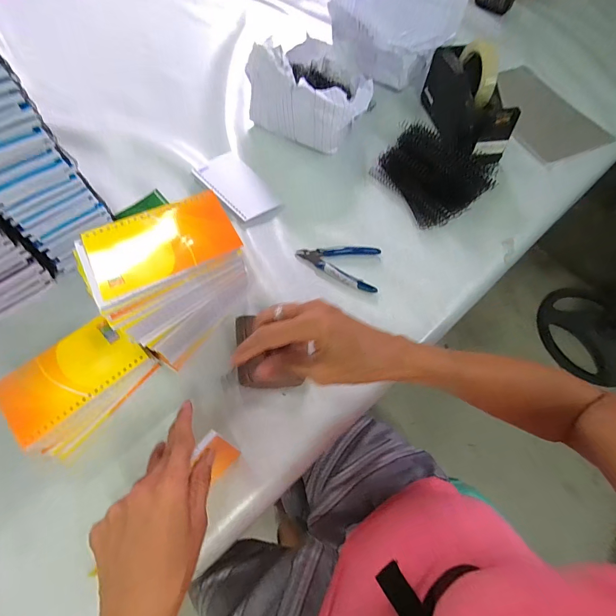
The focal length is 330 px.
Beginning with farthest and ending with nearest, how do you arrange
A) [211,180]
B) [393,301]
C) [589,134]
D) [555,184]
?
[589,134]
[555,184]
[211,180]
[393,301]

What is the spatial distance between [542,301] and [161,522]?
1.648m

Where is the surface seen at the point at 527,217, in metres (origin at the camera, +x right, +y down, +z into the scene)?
(0.355, -0.145, 0.535)

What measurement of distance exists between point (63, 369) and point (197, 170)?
339 millimetres

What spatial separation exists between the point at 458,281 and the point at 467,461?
961mm

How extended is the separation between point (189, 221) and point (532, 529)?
4.313 ft

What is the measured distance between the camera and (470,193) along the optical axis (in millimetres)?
522

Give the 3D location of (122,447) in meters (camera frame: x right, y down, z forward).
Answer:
(-0.202, 0.152, 0.359)

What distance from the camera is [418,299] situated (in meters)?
0.461

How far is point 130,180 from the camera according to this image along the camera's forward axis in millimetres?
539

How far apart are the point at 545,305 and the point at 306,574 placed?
4.882 ft

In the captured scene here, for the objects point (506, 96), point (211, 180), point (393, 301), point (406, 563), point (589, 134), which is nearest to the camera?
point (406, 563)

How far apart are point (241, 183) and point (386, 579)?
21.08 inches

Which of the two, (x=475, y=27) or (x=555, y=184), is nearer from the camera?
(x=555, y=184)

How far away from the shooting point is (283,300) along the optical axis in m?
0.451

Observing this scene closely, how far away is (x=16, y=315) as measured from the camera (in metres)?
0.424

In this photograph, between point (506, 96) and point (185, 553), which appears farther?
point (506, 96)

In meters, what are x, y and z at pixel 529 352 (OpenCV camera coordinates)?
(0.937, 0.190, 1.398)

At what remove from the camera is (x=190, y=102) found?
0.644 metres

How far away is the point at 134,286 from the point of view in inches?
11.44

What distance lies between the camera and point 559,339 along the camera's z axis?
4.750 ft

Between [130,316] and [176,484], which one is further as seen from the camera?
[130,316]

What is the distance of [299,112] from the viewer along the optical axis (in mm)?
516
